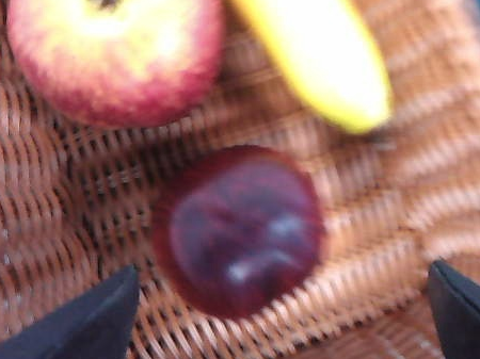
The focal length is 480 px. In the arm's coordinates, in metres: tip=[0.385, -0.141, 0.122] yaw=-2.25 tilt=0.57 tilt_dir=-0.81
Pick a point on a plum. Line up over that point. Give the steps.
Plum: at (238, 230)
Spot straight below the gripper: (280, 274)
Error right in the picture: about -0.013 m
Error up in the picture: about 0.014 m
Picture right, in the arm's axes = (cos(yaw), sin(yaw)) = (cos(-2.25), sin(-2.25)) = (-0.628, -0.778)
Picture up, in the arm's axes = (-sin(yaw), cos(yaw)) = (0.778, -0.628)
Move = error right * picture right + error up * picture up = -0.013 * (-0.628, -0.778) + 0.014 * (0.778, -0.628) = (0.019, 0.001) m
Target = tip + move = (0.385, -0.141) + (0.019, 0.001) = (0.404, -0.140) m
Distance to move = sqrt(0.019^2 + 0.001^2) = 0.019 m
Lined up before the move (within 0.02 m)? 0.019 < 0.02, so yes
